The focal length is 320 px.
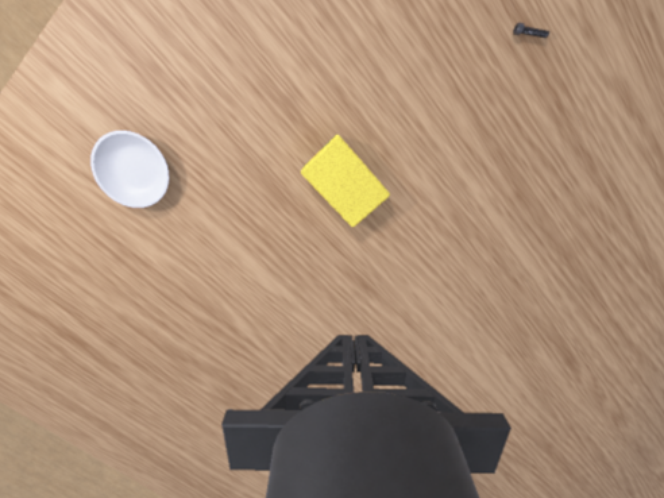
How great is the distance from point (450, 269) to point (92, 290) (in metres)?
0.55

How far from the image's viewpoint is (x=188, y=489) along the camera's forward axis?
26.62 inches

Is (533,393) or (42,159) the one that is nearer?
(42,159)

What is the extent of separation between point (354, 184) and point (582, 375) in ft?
1.78

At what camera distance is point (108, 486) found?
2064 mm

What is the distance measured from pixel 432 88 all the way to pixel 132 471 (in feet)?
2.86

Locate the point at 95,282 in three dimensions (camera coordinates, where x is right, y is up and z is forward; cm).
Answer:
(-36.3, -5.1, 49.3)

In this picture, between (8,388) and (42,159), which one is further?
(8,388)

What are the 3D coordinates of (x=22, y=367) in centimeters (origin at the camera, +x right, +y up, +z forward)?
(-53.1, -20.3, 55.0)

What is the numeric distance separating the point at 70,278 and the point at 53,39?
321mm

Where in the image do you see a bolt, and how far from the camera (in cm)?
(529, 31), 37.5 cm

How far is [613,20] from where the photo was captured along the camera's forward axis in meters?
0.38

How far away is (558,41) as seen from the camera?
38.8 centimetres

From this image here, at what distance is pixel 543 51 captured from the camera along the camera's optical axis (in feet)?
1.28

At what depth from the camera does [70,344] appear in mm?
535

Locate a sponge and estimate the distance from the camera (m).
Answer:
(344,181), 0.410 m

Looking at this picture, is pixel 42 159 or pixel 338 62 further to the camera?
pixel 42 159

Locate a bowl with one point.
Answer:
(130, 169)

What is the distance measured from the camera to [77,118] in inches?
15.97

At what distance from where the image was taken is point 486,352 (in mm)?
559
